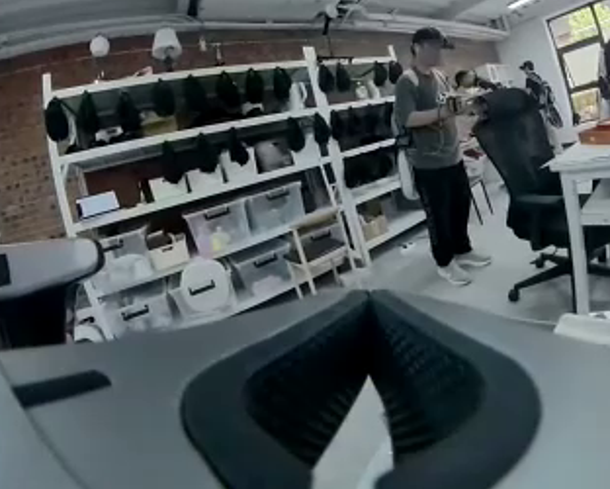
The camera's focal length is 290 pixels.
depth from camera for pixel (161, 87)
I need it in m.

Around 1.772 m.

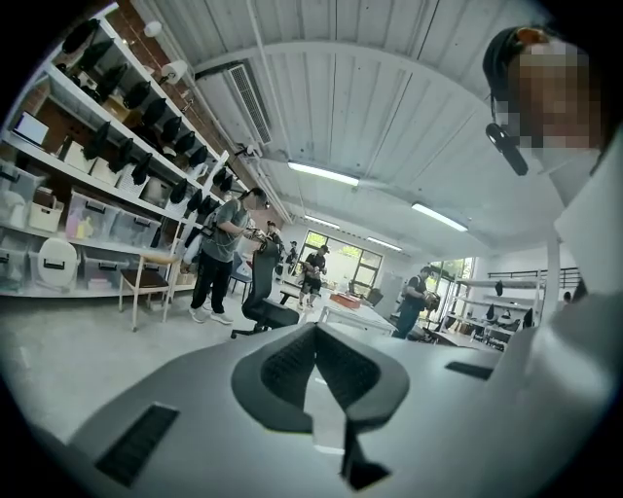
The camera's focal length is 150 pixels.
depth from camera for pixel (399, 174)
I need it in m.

Around 2.057 m.

